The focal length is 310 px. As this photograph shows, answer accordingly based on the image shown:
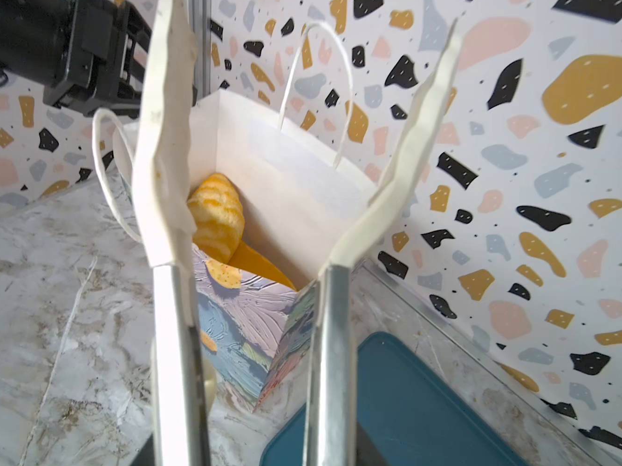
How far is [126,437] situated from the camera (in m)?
0.321

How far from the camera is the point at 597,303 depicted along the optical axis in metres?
0.437

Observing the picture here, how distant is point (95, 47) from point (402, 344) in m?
0.483

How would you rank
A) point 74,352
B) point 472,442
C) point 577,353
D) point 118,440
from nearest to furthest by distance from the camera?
1. point 118,440
2. point 74,352
3. point 472,442
4. point 577,353

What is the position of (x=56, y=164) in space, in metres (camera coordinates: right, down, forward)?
(-0.483, -0.124, 0.527)

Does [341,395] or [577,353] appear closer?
[341,395]

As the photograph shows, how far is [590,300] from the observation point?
1.445 feet

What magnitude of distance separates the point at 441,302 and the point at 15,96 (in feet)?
2.485

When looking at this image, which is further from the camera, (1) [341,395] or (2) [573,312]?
(2) [573,312]

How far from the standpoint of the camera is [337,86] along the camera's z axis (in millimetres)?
512

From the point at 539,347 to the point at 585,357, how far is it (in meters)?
0.046

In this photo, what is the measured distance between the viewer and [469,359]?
516mm

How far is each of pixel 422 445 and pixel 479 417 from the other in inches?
3.68

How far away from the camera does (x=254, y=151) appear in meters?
0.327

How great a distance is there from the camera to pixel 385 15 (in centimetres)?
43.1

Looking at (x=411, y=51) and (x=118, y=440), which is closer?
(x=118, y=440)

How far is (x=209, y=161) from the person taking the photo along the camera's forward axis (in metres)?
0.346

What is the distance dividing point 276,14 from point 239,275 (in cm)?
48.1

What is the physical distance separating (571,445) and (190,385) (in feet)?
1.976

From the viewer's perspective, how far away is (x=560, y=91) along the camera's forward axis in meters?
0.373

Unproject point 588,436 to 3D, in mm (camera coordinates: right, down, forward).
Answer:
(385, 271, 510)

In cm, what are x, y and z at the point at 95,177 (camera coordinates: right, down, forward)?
(-45.8, -11.1, 60.2)

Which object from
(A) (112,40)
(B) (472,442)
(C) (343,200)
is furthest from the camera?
(B) (472,442)
